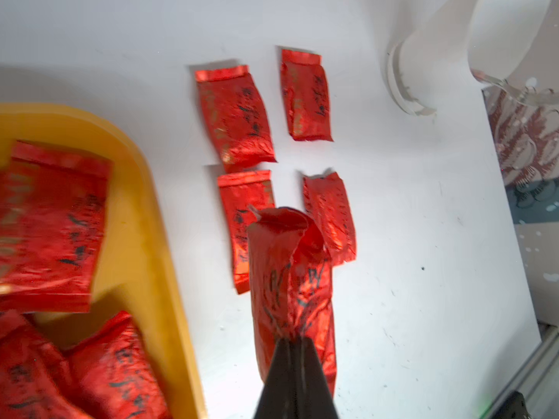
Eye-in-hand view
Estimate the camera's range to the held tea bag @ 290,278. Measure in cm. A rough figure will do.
9
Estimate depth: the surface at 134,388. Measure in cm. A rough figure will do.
19
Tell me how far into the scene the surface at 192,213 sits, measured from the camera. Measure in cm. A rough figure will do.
25
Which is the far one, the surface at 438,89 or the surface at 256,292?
surface at 438,89
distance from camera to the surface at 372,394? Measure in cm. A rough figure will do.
31
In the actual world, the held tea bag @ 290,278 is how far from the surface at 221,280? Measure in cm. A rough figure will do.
18
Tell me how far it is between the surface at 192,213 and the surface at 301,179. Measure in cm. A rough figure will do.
12
